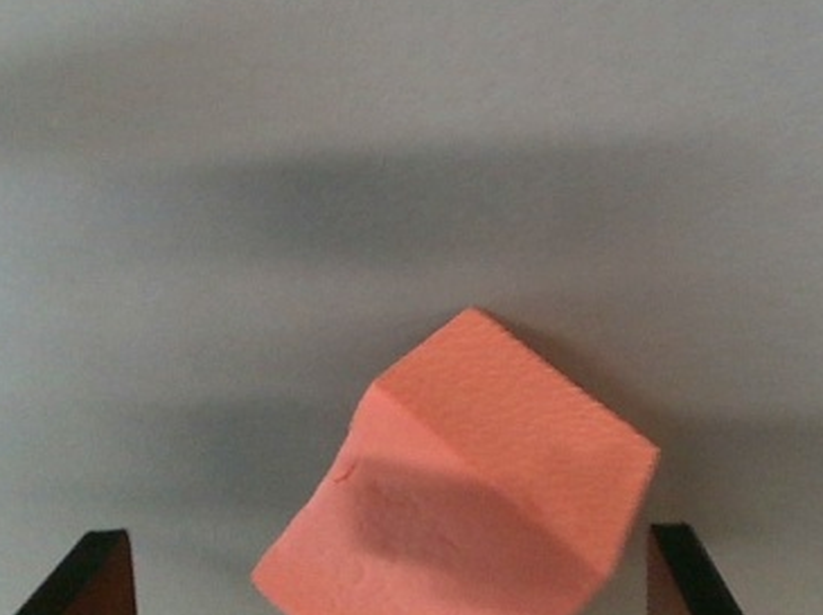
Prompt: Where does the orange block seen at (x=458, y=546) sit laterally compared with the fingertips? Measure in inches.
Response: right: 0.5 in

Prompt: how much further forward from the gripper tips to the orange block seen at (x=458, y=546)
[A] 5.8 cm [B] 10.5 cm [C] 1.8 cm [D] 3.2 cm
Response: [C] 1.8 cm

